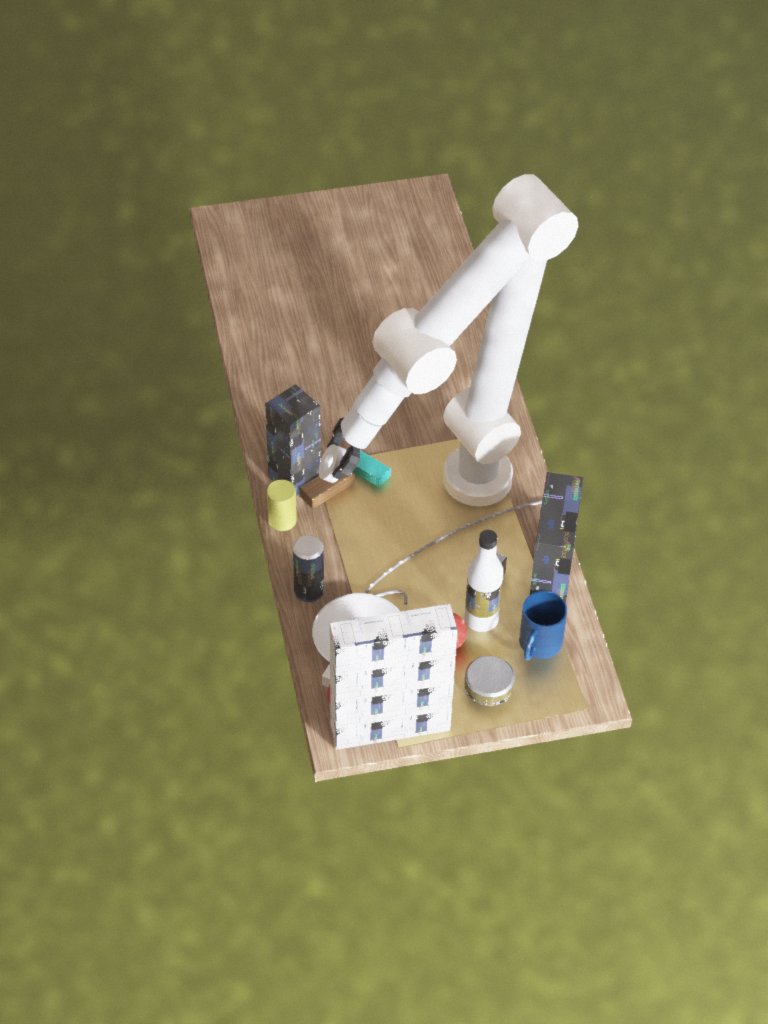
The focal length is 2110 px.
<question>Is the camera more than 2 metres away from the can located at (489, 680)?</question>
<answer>Yes.</answer>
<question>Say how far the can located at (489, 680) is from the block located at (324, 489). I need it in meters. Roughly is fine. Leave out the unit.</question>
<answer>0.5</answer>
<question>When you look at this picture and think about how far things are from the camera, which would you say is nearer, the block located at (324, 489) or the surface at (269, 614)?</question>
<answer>block located at (324, 489)</answer>
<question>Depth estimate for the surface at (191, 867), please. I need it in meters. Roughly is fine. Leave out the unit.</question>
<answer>4.4</answer>
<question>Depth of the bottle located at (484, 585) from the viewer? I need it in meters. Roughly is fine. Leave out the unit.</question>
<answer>3.6</answer>
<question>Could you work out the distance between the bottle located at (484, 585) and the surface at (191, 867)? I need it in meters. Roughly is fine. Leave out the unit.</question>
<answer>1.1</answer>
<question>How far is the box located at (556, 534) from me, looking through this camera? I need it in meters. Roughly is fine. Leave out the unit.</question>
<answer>3.5</answer>
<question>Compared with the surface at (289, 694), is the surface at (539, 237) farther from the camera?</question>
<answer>No.</answer>
